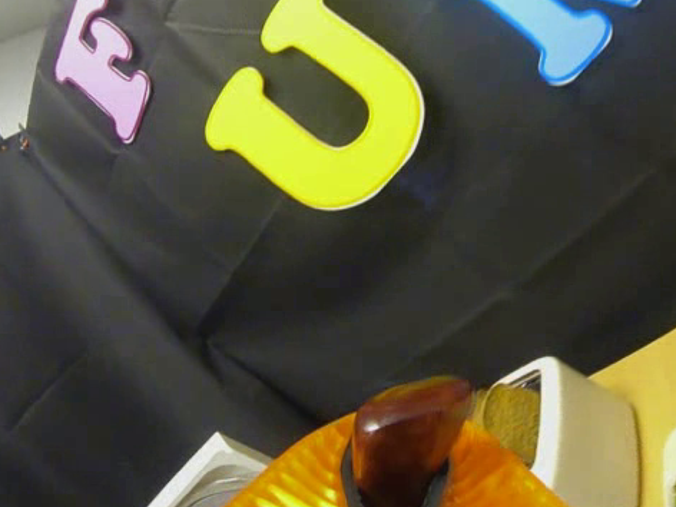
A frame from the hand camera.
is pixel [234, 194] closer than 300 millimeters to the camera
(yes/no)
no
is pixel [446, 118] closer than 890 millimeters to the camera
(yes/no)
yes
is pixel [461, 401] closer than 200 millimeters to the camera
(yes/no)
yes
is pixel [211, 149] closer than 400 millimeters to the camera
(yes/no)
no
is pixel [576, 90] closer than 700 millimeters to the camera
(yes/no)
yes
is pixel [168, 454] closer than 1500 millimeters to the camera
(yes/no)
yes
